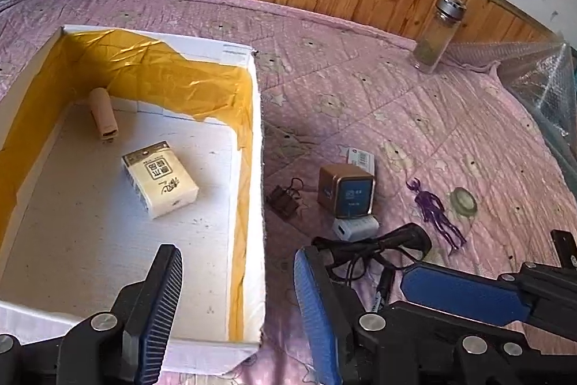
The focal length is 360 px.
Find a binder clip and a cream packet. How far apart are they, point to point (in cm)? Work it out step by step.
Binder clip: at (282, 201), depth: about 38.9 cm
Cream packet: at (160, 187), depth: about 34.9 cm
Difference across the image: about 12.8 cm
Depth difference = 38.9 - 34.9 = 4.0 cm
Total distance = sqrt(difference across the image^2 + depth difference^2) = sqrt(12.8^2 + 4.0^2) = 13.4 cm
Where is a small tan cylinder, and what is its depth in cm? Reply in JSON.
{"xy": [103, 113], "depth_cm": 39.1}
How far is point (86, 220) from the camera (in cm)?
33.5
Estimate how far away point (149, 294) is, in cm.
9.1
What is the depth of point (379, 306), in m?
0.32
